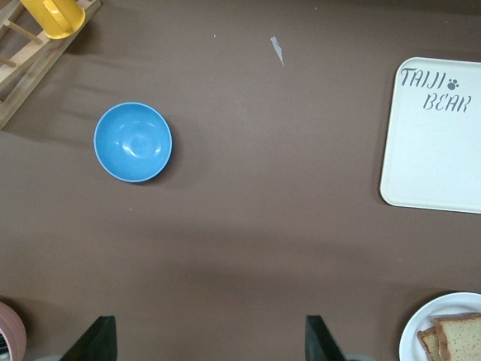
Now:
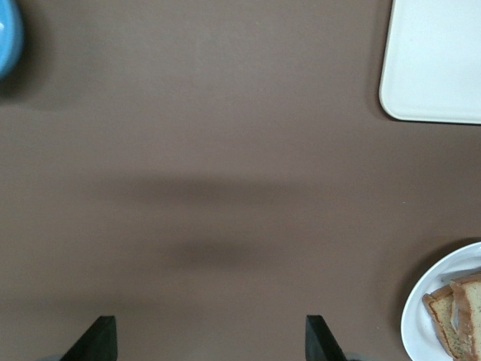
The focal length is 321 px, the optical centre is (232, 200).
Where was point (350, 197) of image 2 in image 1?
[360, 255]
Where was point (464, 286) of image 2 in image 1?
[441, 323]
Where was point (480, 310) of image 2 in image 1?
[455, 343]
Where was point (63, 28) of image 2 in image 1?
[189, 145]
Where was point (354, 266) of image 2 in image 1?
[364, 304]
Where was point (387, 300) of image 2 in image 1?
[389, 333]
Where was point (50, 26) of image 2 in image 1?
[182, 144]
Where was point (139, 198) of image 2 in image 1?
[221, 246]
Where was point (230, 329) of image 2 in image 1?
[273, 343]
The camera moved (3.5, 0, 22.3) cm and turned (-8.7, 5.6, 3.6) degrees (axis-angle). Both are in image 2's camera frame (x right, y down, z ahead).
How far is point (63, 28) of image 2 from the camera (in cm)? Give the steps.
In image 1: (189, 145)
Lens distortion: small
Corrected for the turn = (189, 145) rotated by (8.7, -5.6, -3.6) degrees = (149, 96)
Shift in x = 149 - 63 = 86 px
Pixels from centre = 149 - 232 = -83 px
Depth = (focal length · move right - pixels from centre · move ahead) / shift = (321 · 3.5 - (-83) · 22.3) / 86 = (1123.5 - (-1850.9)) / 86 = 2974.4 / 86 = 34.6 cm
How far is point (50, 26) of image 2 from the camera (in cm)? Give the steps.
In image 1: (182, 144)
Lens distortion: small
Corrected for the turn = (182, 144) rotated by (8.7, -5.6, -3.6) degrees = (141, 95)
Shift in x = 141 - 50 = 91 px
Pixels from centre = 141 - 232 = -91 px
Depth = (focal length · move right - pixels from centre · move ahead) / shift = (321 · 3.5 - (-91) · 22.3) / 91 = (1123.5 - (-2029.3)) / 91 = 3152.8 / 91 = 34.6 cm
